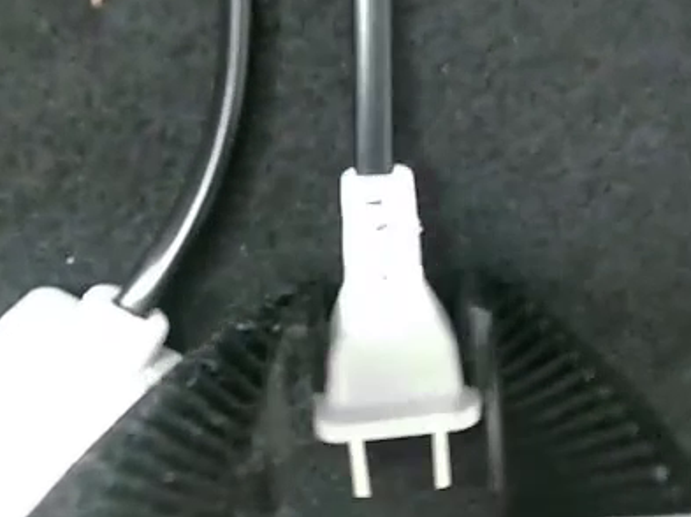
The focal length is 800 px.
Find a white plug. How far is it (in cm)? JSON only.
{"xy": [394, 371], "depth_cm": 11.3}
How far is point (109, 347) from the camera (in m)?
0.11
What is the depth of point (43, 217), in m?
0.11
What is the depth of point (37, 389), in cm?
11.0
